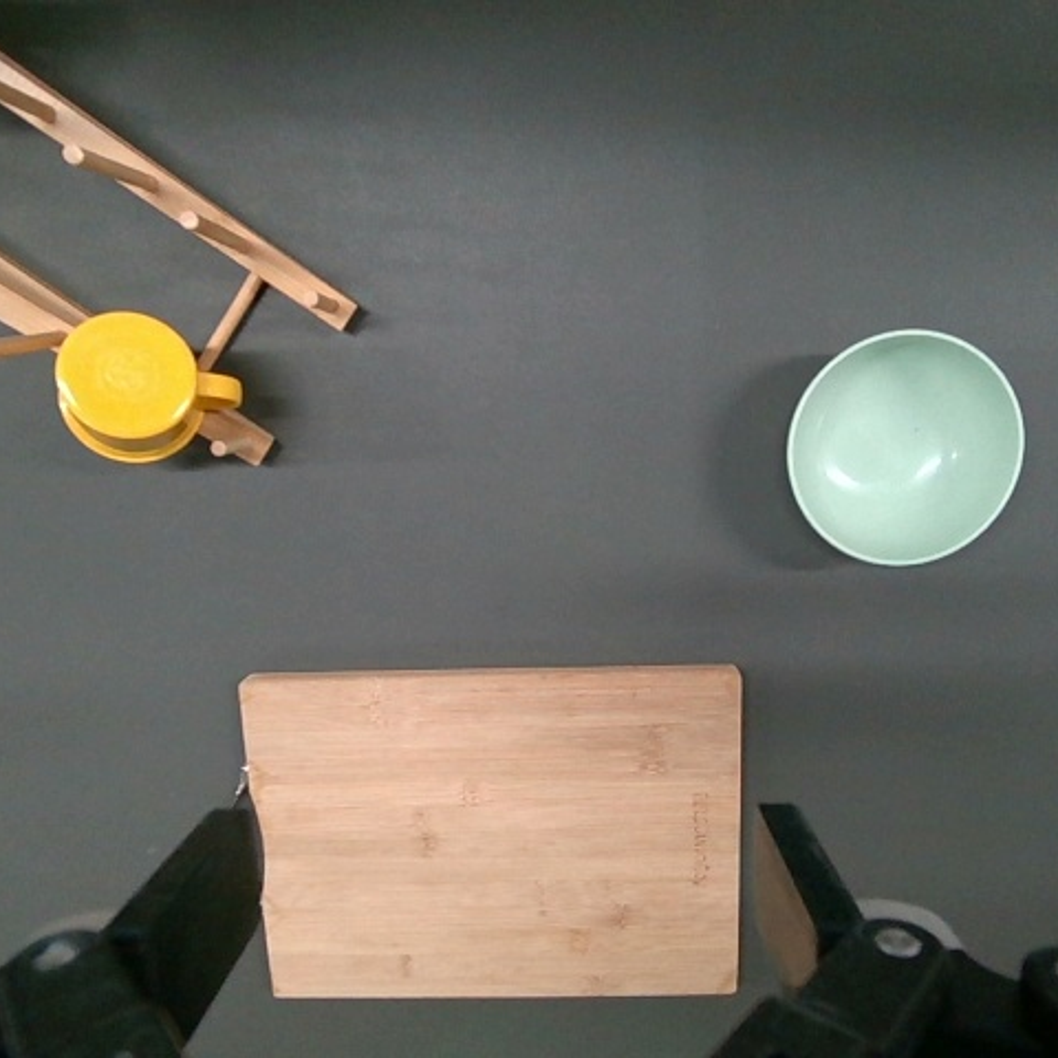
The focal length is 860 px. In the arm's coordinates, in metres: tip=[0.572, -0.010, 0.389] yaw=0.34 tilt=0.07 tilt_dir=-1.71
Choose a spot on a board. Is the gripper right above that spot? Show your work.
Board: at (483, 832)
Spot straight below the gripper: (566, 542)
Gap right in the picture ≈ -0.059 m
Gap up in the picture ≈ -0.197 m
Picture right, in the arm's axes = (cos(yaw), sin(yaw)) = (cos(0.34), sin(0.34)) = (0.943, 0.333)
Picture up, in the arm's axes = (-sin(yaw), cos(yaw)) = (-0.333, 0.943)
Move = gap right × picture right + gap up × picture up = -0.059 × (0.943, 0.333) + (-0.197) × (-0.333, 0.943) = (0.010, -0.205) m
Goal = tip + move = (0.572, -0.010) + (0.010, -0.205) = (0.582, -0.215) m
Length of the move = √(0.010² + (-0.205)²) = 0.205 m
Lined up (within 0.02 m)? 0.205 ≥ 0.02, so no
